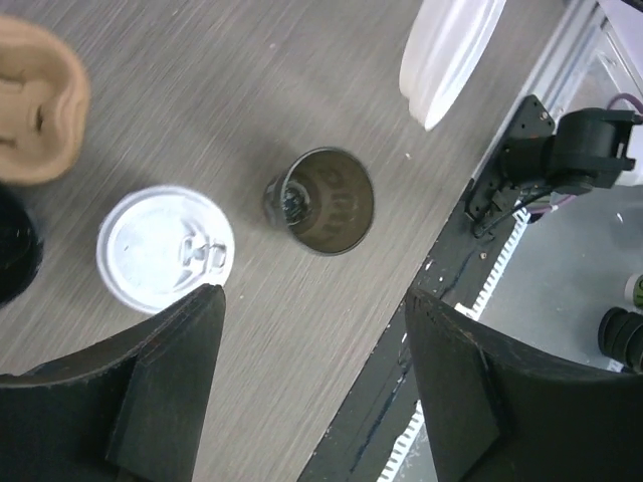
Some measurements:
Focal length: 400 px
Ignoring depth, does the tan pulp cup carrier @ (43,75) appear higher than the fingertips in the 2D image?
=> Yes.
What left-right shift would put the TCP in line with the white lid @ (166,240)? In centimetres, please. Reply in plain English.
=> The lateral move that lines the hand up with the white lid @ (166,240) is 10.1 cm left.
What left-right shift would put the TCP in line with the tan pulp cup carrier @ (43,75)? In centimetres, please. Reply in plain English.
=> The lateral move that lines the hand up with the tan pulp cup carrier @ (43,75) is 19.8 cm left.
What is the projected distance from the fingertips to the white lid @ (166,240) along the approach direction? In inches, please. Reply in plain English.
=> Only counting the approach direction, the white lid @ (166,240) is forward of the fingertip plane by 3.6 in.
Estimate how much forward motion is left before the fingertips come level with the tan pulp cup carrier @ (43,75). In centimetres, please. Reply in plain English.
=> The fingertips would draw level with the tan pulp cup carrier @ (43,75) after a forward move of 19.5 cm.
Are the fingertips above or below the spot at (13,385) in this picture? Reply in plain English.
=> The fingertips appear above the spot at (13,385) in the picture.
